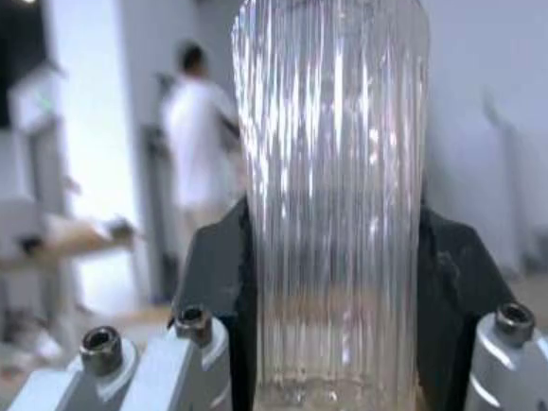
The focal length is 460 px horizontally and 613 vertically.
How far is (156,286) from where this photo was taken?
433.3 centimetres

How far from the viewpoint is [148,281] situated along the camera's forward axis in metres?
4.21

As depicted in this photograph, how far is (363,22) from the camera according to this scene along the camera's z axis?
10.8cm

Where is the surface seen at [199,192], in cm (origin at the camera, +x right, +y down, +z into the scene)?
(-47.2, -6.3, 294.7)

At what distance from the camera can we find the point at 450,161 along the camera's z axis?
4.29 metres

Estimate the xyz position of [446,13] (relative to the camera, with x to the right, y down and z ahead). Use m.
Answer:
(1.636, -1.369, 4.386)

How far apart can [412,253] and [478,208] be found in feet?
14.45

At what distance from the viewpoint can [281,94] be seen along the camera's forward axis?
10.9 centimetres

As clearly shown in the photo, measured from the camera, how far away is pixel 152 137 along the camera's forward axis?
4.03 m

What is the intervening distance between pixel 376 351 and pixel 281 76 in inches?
2.08

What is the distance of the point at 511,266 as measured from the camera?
12.861 feet

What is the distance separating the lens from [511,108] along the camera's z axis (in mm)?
4074

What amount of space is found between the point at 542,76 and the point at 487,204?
0.93m

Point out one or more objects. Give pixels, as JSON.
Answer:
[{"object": "small clear ribbed plastic bottle", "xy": [330, 200]}]
